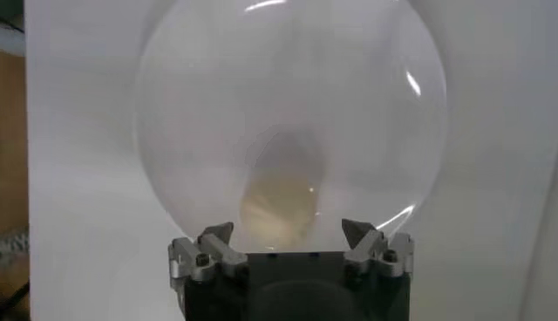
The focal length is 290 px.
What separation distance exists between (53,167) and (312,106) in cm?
27.7

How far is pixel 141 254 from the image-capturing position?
1.036 feet

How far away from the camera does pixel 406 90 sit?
30.9 centimetres

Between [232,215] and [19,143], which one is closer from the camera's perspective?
[232,215]

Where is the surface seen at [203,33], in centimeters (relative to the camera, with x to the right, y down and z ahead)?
(-7.5, -12.7, 27.6)

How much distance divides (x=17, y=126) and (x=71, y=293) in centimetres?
96.6

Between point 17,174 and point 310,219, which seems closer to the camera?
point 310,219

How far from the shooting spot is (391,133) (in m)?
0.320

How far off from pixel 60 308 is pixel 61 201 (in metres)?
0.123

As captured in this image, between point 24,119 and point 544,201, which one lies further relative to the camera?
point 24,119

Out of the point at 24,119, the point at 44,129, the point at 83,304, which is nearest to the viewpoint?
the point at 44,129

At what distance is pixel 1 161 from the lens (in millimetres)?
982

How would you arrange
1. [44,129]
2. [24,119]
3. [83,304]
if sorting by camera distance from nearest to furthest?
[44,129], [83,304], [24,119]

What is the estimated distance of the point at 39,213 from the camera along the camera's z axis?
29.8 centimetres

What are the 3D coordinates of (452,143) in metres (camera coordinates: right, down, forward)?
(0.201, -0.026, 0.334)

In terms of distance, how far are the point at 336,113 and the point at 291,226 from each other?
0.439 feet

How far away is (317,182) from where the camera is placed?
0.324m

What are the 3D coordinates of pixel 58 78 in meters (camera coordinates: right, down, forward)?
(-0.220, -0.086, 0.282)

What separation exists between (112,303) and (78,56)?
26.7 cm

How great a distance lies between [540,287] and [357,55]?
386 millimetres

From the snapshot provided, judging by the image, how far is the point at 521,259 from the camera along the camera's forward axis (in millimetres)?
368

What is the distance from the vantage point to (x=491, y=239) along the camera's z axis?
359 millimetres

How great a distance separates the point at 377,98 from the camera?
0.313m
